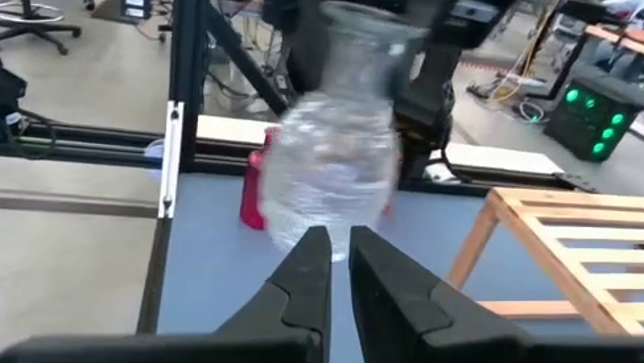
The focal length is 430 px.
what depth is the point at (x=53, y=234) at
[m] Tell me briefly. About 1.49m.
What's the depth of the point at (x=428, y=236) in this frame in m? Tell me briefly. Looks like 0.61m.
I want to know how far the point at (x=504, y=298) is from the camera. [m] Tell me briefly. 0.54m.
Report the depth value at the point at (x=591, y=32). [m] Tell me briefly. About 3.09m from the camera.
Which is farther away in this picture, the point at (x=612, y=126) or the point at (x=560, y=41)? Tell me briefly. The point at (x=560, y=41), I'd say.
